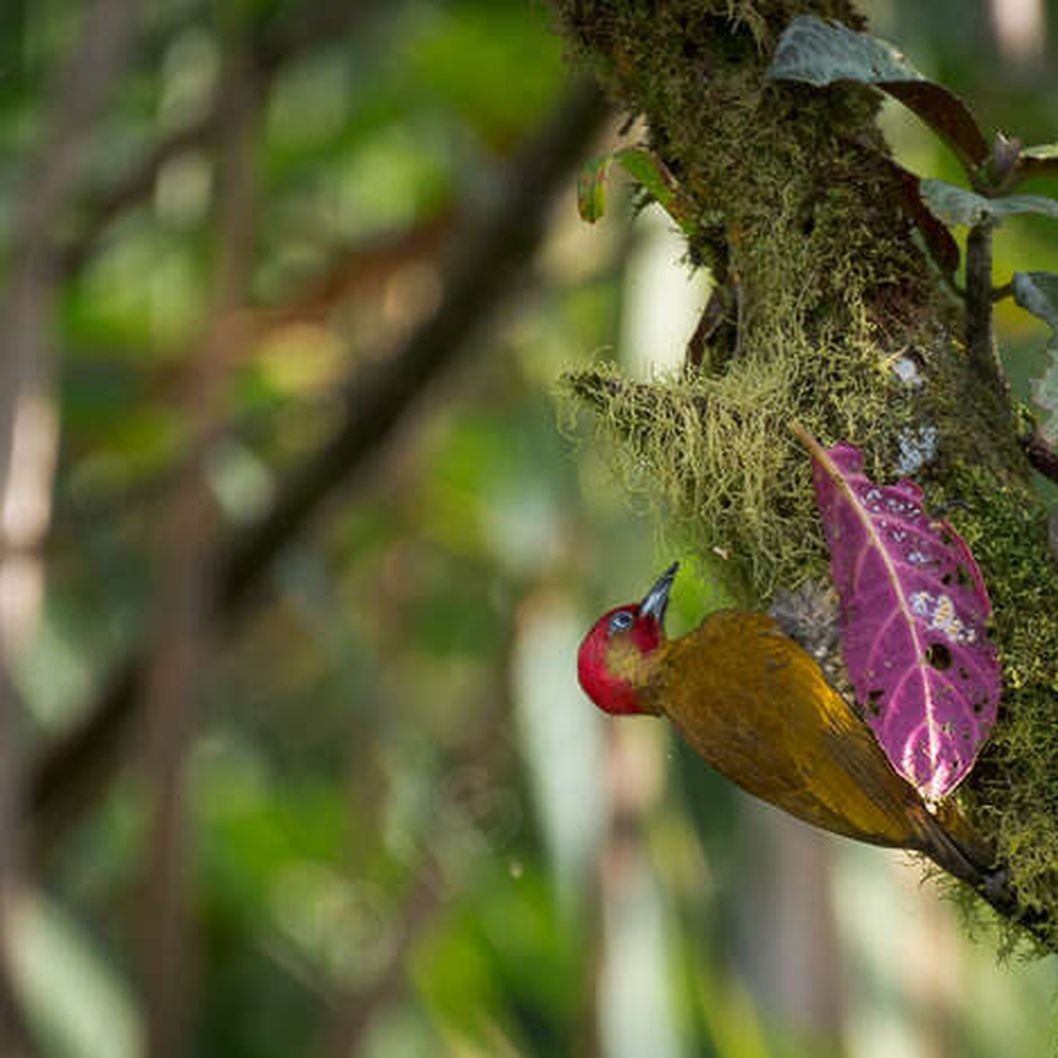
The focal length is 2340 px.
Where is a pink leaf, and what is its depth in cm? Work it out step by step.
Position in the image: (907, 621)
Endpoints: (849, 445), (957, 783)
Size in pixels = √((957 − 849)² + (783 − 445)²) = 355 px
Actual size ≈ 10.4 cm
Distance = focal length × actual size / size in pixels = 2340 × 10.4 / 355 = 68.6 cm
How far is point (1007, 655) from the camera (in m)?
0.696
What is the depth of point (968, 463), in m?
0.711
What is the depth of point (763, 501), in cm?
71.8
